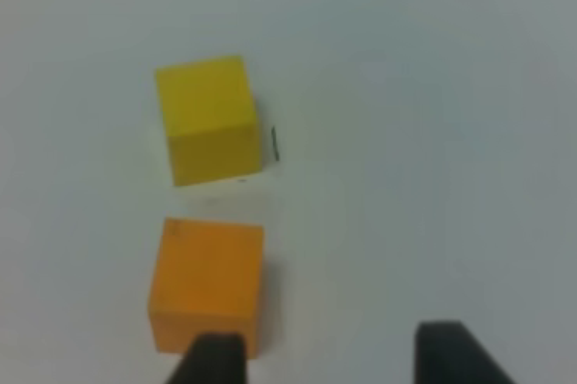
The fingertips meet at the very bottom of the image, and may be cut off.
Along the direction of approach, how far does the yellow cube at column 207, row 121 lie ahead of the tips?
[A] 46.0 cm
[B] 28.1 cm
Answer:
B
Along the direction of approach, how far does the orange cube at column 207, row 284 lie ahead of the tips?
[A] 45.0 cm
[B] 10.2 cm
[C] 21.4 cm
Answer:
C
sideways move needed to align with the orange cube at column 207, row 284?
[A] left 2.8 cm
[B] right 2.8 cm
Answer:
A
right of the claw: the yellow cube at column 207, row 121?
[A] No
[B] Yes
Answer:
A
